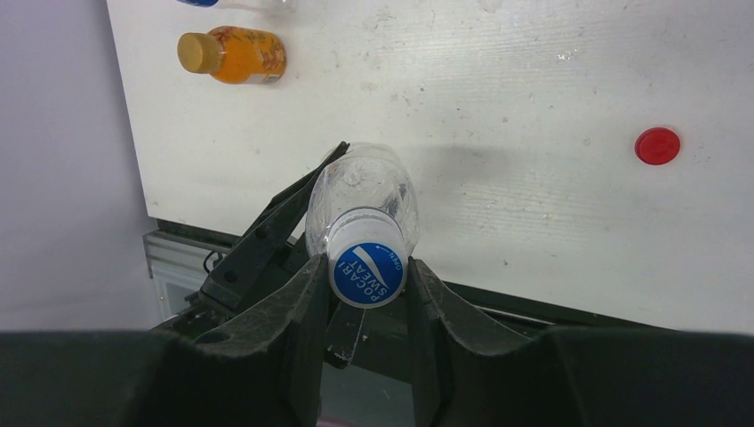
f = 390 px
sideways offset of the red cap @ (658, 142) from fingertips: 25 cm to the right.
claw tip to the orange-gold cap @ (197, 44) distance: 35 cm.
the orange bottle distance (gripper tips): 36 cm.
the red cap @ (658, 142) approach depth from the gripper tips: 18 cm.
